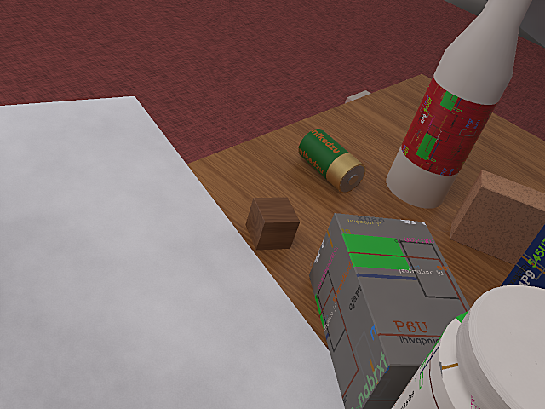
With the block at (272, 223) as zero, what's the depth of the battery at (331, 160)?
About 9.5 cm
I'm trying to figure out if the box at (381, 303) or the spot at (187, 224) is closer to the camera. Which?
The box at (381, 303)
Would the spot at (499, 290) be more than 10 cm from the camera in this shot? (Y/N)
Y
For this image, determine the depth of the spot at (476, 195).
About 48.3 cm
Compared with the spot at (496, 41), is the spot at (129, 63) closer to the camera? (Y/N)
N
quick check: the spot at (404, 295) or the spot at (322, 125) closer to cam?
The spot at (404, 295)
